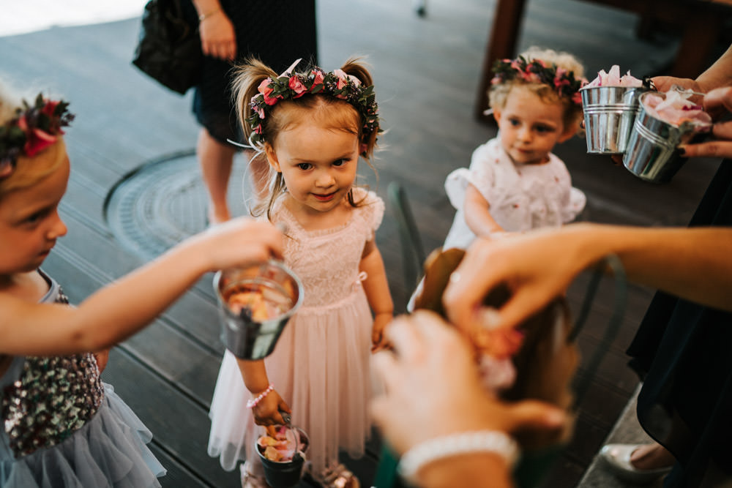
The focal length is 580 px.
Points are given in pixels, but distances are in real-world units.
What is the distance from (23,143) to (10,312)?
23 centimetres

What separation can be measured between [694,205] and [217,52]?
2384 mm

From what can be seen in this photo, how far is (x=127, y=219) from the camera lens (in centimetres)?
236

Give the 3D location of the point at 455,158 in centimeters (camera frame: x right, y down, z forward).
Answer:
(48, -45, 306)

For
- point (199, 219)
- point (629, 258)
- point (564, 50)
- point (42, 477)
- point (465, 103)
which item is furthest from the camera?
point (564, 50)

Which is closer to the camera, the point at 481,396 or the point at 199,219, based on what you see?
the point at 481,396

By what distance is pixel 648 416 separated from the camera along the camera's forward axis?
1282 millimetres

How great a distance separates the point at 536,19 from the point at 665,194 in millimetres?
2669

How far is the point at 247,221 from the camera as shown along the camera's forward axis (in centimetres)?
73

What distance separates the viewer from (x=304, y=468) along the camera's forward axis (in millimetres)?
1456

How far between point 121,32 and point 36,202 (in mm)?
3604

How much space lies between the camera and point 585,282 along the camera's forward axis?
2416 mm

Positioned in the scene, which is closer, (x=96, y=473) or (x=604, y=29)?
(x=96, y=473)

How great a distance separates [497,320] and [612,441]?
4.29 feet

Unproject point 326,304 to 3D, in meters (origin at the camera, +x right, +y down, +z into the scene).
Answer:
(-0.09, 0.14, 1.34)

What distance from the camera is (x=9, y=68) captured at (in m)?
3.23

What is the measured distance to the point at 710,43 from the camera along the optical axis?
2.83 meters

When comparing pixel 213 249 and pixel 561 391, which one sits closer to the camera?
pixel 561 391

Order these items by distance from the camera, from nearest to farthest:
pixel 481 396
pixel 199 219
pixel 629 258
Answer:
pixel 481 396 → pixel 629 258 → pixel 199 219

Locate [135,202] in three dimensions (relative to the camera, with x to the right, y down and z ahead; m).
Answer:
(-0.98, -0.18, 2.46)

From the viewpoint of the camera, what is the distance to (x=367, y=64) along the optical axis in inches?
55.7

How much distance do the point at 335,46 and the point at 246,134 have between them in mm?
2943

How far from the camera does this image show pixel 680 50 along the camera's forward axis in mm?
2922
